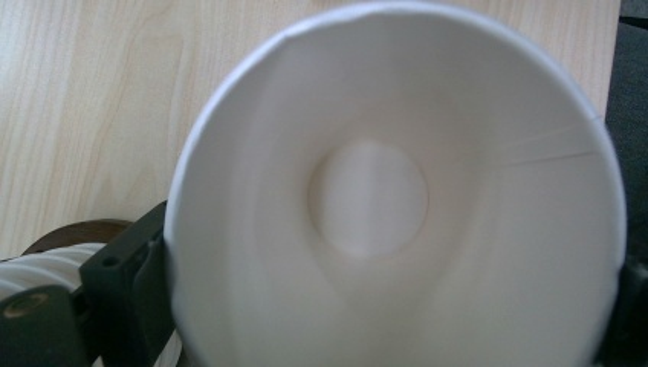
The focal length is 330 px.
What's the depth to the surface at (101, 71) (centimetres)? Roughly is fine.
18 cm
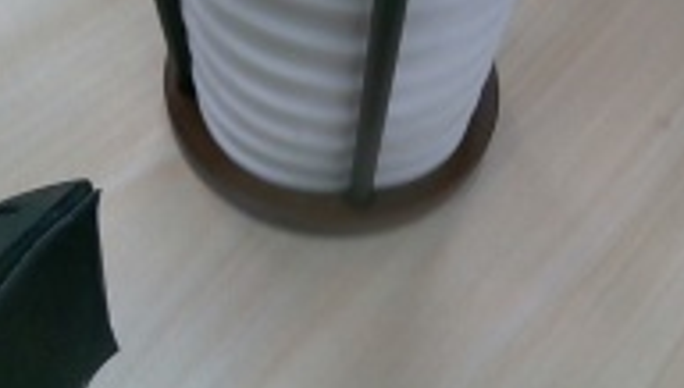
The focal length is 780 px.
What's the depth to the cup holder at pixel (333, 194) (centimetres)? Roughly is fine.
23 cm
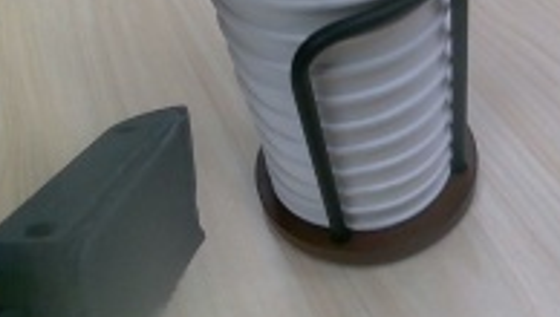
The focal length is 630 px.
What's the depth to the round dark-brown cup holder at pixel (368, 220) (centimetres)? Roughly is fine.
27 cm
